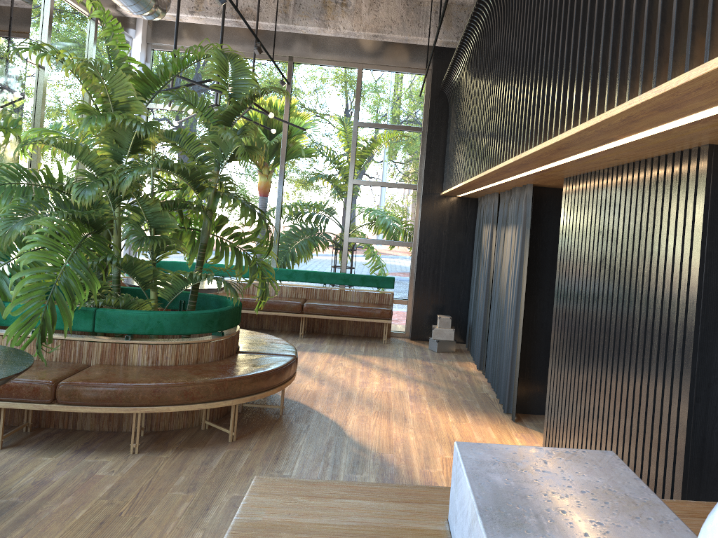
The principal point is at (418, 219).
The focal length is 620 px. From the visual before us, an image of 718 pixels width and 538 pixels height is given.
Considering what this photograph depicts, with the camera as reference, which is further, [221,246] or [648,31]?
[221,246]

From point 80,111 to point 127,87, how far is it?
43cm

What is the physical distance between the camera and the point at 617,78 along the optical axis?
2153 mm

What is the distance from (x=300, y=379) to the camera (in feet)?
20.0

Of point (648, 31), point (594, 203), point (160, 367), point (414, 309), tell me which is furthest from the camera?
point (414, 309)

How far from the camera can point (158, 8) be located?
658 cm

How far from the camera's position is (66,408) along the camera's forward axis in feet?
12.6

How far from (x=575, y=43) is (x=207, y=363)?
3403mm

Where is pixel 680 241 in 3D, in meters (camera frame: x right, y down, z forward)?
(1.13, 0.10, 2.68)

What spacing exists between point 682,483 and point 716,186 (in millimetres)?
1201

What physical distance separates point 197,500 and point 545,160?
2689 mm

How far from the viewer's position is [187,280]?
4.89 metres

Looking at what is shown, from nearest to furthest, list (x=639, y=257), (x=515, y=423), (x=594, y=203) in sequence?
(x=639, y=257), (x=594, y=203), (x=515, y=423)

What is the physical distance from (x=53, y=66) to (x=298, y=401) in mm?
4452

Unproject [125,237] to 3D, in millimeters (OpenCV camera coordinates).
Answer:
(-2042, 129, 4335)

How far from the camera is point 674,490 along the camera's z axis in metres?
2.56

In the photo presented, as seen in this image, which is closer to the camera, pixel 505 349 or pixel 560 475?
pixel 560 475

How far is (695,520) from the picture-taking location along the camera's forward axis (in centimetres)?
128

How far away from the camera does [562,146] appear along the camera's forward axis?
2.92 metres

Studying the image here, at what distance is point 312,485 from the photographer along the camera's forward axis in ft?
4.27

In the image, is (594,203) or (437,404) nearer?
(594,203)

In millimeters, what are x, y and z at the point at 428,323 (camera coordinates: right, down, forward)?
(136, 1436, 8583)

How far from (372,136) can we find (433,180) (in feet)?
3.53
